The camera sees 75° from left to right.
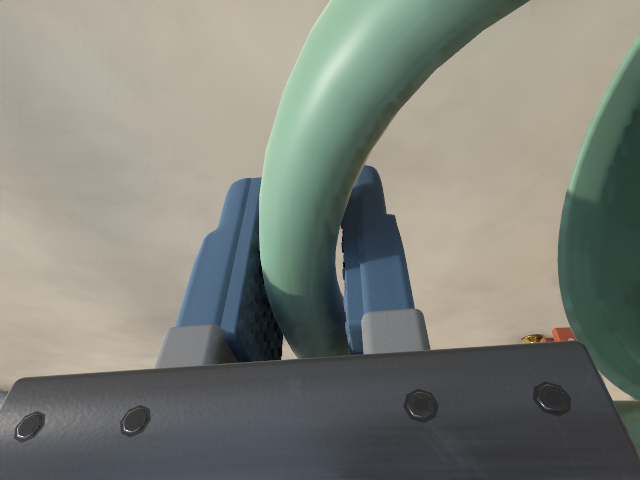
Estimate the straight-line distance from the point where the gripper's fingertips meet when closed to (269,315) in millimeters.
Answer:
35

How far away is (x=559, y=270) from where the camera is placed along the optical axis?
0.141 metres

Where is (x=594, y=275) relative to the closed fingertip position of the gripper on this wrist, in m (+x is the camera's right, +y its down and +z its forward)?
(0.094, 0.018, 0.009)

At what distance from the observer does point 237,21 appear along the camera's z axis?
0.378 meters

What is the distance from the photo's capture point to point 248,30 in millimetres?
385

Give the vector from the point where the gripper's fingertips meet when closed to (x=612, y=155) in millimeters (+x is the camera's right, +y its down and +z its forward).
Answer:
(95, -21, 1)

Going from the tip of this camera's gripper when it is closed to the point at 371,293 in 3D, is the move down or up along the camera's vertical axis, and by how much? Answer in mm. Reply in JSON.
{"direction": "down", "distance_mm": 17}

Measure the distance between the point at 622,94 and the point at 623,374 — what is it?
0.260 ft

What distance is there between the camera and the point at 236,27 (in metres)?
0.383

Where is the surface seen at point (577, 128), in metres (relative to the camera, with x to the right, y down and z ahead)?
(0.299, -0.129, 0.487)

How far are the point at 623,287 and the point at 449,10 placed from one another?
0.146 m

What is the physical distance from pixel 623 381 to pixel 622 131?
0.074 meters

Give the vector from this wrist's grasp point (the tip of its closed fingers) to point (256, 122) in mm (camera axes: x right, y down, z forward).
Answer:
(-69, -126, 341)

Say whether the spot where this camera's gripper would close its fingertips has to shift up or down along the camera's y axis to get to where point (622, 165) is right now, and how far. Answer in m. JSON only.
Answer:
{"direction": "up", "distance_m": 0.018}

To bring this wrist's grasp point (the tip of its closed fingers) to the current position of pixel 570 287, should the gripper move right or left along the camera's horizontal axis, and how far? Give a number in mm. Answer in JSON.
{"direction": "right", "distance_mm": 85}

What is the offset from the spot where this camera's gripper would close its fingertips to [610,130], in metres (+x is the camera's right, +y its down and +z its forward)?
(0.091, -0.027, -0.003)

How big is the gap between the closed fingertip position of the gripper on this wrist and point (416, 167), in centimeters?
43.1

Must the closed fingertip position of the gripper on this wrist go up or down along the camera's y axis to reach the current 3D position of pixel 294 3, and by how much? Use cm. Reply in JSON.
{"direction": "up", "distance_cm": 20.0}

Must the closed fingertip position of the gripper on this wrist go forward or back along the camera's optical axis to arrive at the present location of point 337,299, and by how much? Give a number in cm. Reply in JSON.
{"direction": "back", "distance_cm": 2.1}

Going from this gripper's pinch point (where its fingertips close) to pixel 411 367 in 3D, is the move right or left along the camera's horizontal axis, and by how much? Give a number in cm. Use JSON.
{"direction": "right", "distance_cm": 1.6}
